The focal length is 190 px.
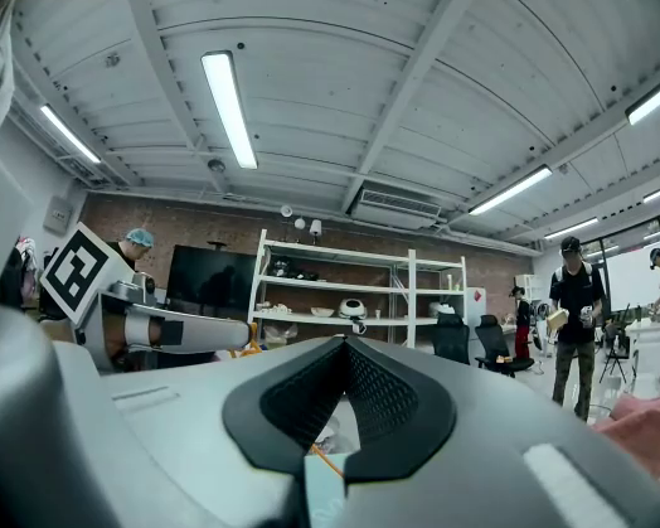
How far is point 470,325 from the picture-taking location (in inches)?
94.58

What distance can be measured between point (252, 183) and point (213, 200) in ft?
2.263

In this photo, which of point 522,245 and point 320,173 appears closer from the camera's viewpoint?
point 320,173

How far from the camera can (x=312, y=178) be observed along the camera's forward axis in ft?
8.231

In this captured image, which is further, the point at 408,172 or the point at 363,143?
the point at 408,172

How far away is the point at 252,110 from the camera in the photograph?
1437mm

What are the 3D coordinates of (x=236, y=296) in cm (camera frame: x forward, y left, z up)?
(223.7, 115.2, -40.9)

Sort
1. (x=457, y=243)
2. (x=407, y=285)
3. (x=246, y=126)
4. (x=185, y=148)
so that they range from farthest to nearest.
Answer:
(x=457, y=243), (x=407, y=285), (x=185, y=148), (x=246, y=126)

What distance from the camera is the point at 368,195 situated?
237.0 cm

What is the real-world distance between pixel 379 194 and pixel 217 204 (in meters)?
2.493

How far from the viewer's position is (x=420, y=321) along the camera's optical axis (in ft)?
7.579

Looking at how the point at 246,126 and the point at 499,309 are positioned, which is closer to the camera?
the point at 246,126

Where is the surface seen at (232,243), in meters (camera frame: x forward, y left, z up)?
(2.725, 1.476, 0.287)

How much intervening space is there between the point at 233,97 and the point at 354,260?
2264mm

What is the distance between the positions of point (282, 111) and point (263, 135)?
416 mm

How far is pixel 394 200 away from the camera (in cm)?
241.9

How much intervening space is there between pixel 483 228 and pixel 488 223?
10.51 inches

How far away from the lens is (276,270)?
2.214 meters

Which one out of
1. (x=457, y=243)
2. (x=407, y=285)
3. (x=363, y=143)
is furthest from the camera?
(x=457, y=243)

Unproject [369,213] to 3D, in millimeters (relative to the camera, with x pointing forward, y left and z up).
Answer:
(2728, -589, 754)

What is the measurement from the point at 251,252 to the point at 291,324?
4.000 ft

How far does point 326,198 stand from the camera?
3019 millimetres

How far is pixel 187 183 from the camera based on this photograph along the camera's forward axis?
277.5cm
